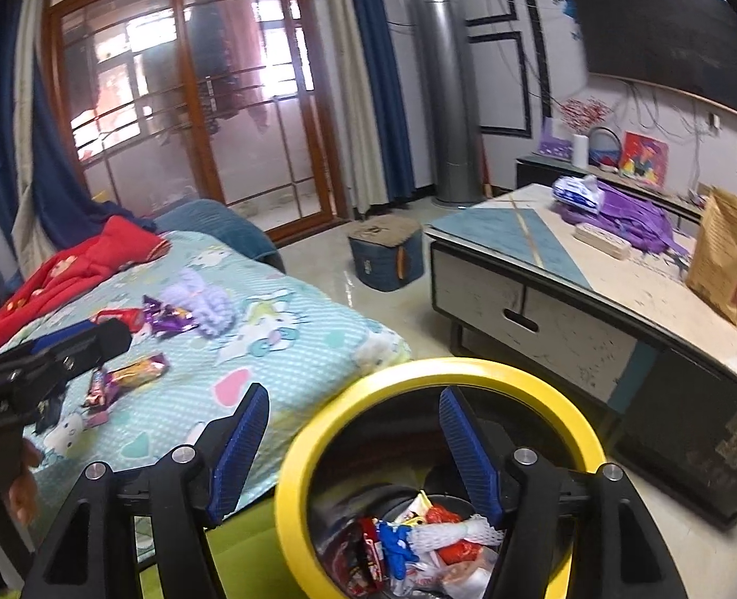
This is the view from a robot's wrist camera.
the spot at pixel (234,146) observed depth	176.0 centimetres.
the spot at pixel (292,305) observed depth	34.4 centimetres.
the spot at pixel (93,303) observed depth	45.7 centimetres.
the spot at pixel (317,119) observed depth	197.6 centimetres.
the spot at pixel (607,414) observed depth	58.5 centimetres.
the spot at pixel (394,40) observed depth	178.2 centimetres.
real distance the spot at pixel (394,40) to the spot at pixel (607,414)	247.7 centimetres.
